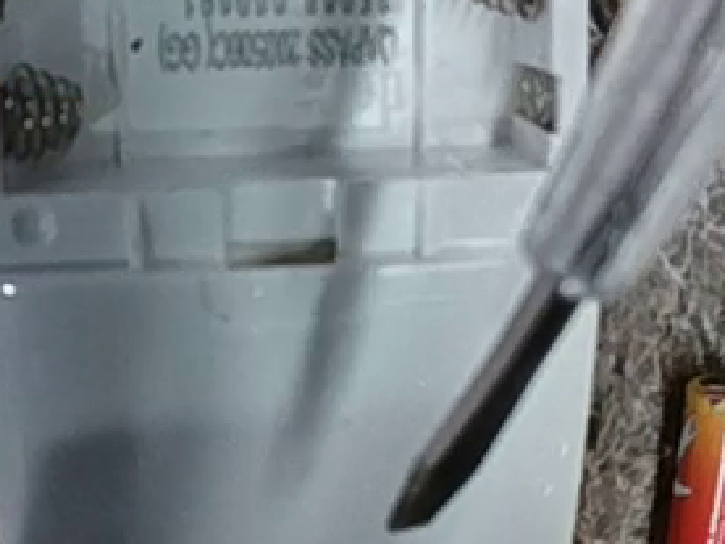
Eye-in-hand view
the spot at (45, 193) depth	0.067m
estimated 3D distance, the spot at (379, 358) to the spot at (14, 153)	0.034m
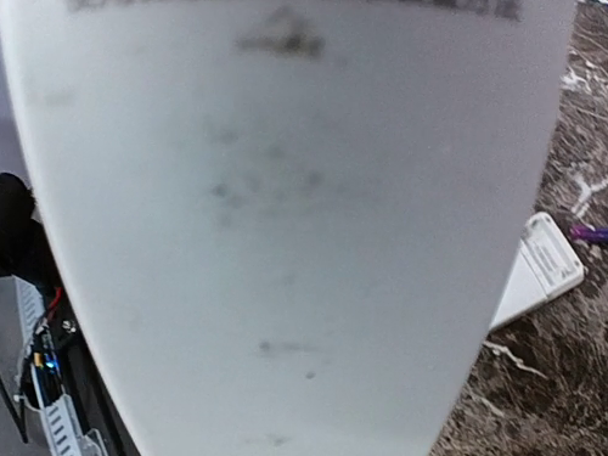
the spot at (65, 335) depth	0.355m
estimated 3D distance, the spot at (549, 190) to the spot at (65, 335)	0.445m
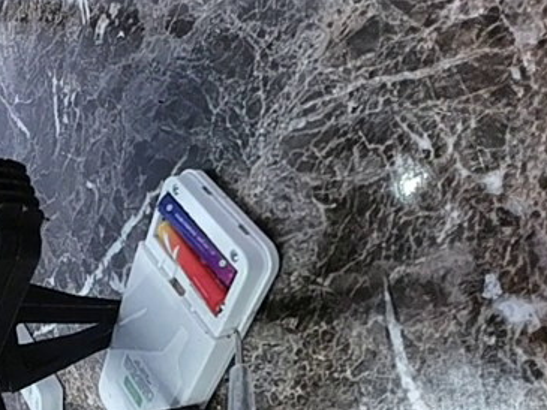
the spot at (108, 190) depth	0.244m
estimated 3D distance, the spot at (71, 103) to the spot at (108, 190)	0.064m
